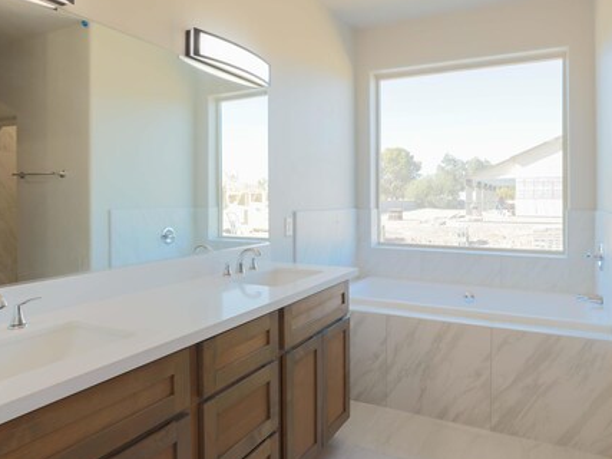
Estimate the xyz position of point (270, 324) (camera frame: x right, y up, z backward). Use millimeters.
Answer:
(-129, -349, -1665)

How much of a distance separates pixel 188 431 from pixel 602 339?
2078mm

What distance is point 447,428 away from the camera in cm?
251

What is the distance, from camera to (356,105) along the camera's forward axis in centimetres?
377

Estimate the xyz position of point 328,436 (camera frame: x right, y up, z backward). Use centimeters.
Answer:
(11, -96, -211)

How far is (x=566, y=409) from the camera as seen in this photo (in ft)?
7.54

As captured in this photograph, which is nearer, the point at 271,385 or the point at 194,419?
the point at 194,419

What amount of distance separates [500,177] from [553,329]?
139 centimetres

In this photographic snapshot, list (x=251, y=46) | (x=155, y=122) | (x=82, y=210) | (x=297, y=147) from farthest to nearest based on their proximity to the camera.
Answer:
(x=297, y=147), (x=251, y=46), (x=155, y=122), (x=82, y=210)

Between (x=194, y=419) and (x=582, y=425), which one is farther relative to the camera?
(x=582, y=425)

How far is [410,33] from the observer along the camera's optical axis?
3493 millimetres

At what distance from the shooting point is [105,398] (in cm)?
108

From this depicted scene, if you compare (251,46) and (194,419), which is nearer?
(194,419)

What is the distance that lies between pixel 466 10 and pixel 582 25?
0.81 meters

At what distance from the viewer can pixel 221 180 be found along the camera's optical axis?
2.30 metres

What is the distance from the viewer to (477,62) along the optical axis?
3.35 meters

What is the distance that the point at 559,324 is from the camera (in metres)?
2.42

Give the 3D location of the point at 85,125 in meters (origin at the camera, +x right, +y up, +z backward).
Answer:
(-0.80, 0.38, -1.64)

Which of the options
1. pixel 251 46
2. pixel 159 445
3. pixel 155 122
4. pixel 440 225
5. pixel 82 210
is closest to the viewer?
pixel 159 445

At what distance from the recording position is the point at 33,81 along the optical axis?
57.4 inches

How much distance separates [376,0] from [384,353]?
2.47 m

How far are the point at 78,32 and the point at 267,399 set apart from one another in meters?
1.49

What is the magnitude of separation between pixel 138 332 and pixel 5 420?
1.44ft
